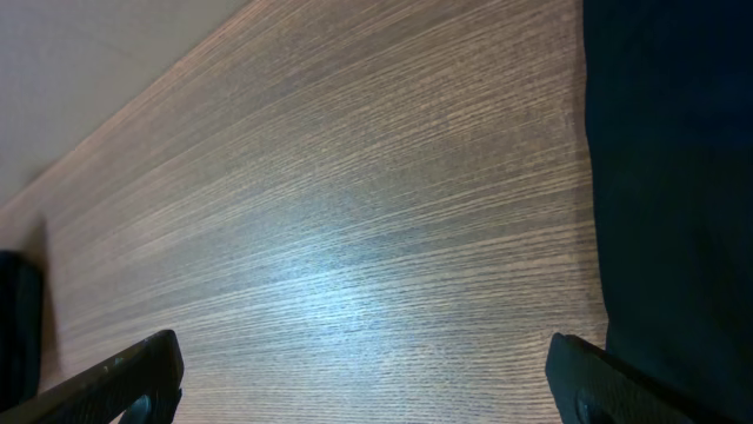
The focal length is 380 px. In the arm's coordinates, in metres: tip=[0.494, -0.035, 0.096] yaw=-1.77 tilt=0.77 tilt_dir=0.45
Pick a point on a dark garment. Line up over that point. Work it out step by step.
Dark garment: pixel (671, 177)
Where the gripper would land: (483, 313)
Error right in the image ≈ 0.077 m
Error up in the image ≈ 0.056 m
Image right, in the arm's axes = (cos(yaw), sin(yaw)) = (cos(-1.77), sin(-1.77)) = (-0.198, -0.980)
Image up, in the arm's axes = (-sin(yaw), cos(yaw)) = (0.980, -0.198)
Move = error right × image right + error up × image up = 0.077 × (-0.198, -0.980) + 0.056 × (0.980, -0.198) = (0.040, -0.087) m
New position = tip + move = (0.494, -0.035) + (0.040, -0.087) = (0.534, -0.122) m
Length of the move = √(0.040² + (-0.087)²) = 0.096 m
Lined up before moving (within 0.02 m)? 0.096 ≥ 0.02, so no
